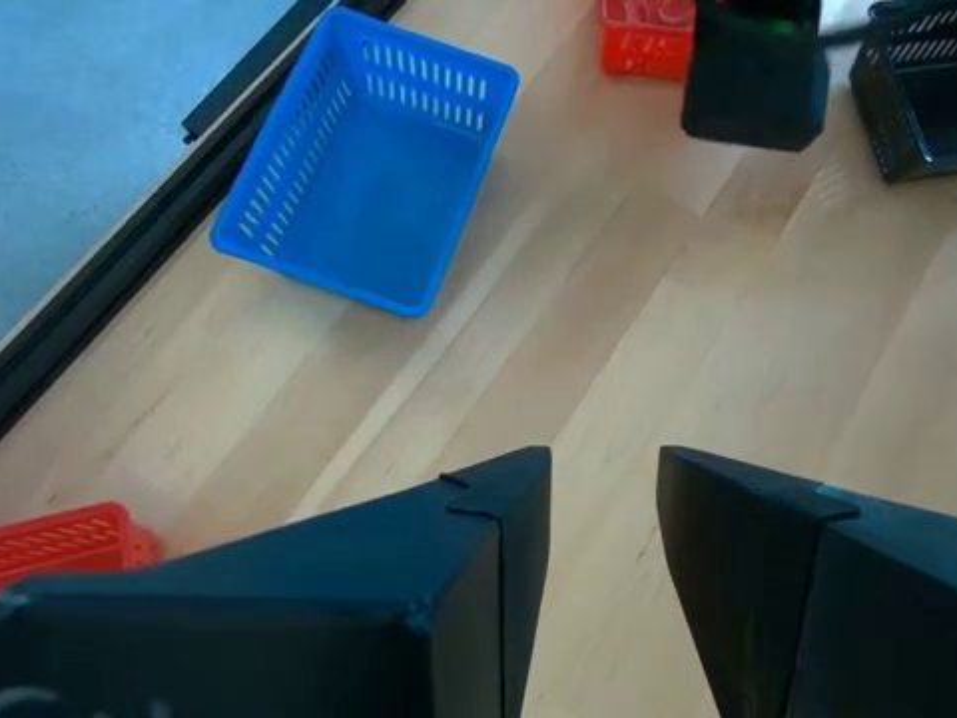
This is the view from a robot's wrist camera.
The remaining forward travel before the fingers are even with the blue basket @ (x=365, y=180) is 311 mm.
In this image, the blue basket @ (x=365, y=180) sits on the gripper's left.
